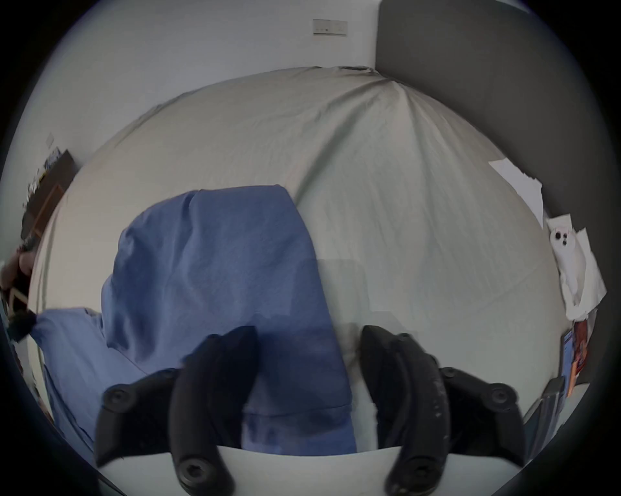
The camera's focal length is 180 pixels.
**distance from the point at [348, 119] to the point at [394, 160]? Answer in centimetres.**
11.7 centimetres

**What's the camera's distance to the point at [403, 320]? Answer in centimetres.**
10.5 centimetres

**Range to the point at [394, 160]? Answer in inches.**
7.2 inches

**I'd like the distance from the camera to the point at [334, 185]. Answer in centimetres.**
16.0 centimetres

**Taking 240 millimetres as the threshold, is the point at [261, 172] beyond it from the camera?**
no

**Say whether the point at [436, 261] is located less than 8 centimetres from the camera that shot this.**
no

